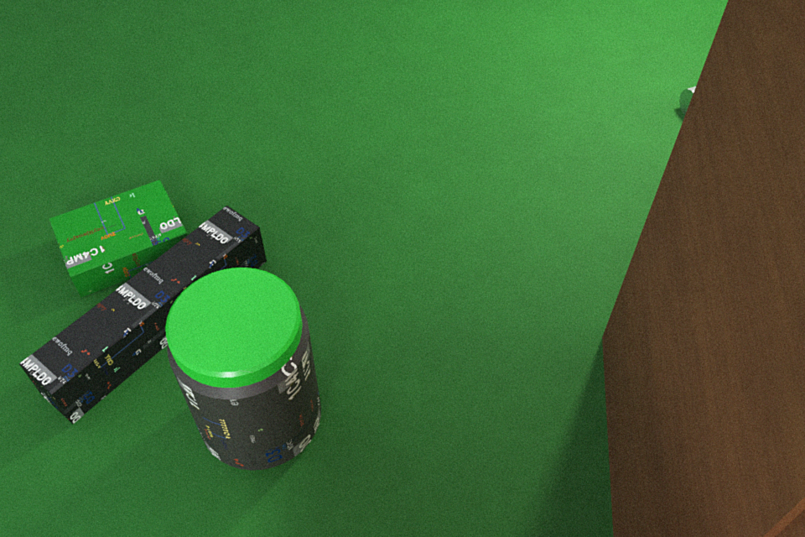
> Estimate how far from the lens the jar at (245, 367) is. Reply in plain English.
The jar at (245, 367) lies at roughly 0.415 m from the camera.
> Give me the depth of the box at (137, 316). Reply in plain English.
The depth of the box at (137, 316) is 0.528 m.
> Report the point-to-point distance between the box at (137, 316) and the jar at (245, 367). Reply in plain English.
Straight-line distance, the box at (137, 316) to the jar at (245, 367): 0.151 m.
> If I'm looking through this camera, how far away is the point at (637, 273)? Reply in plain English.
The range from the camera to the point at (637, 273) is 0.478 m.
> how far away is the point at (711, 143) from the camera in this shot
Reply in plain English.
The camera is separated from the point at (711, 143) by 0.358 m.
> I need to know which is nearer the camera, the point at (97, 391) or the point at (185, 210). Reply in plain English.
In this photo, of the point at (97, 391) and the point at (185, 210), the one closer to the camera is the point at (97, 391).
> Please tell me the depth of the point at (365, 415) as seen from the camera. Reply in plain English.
The estimated depth of the point at (365, 415) from the camera is 0.529 m.
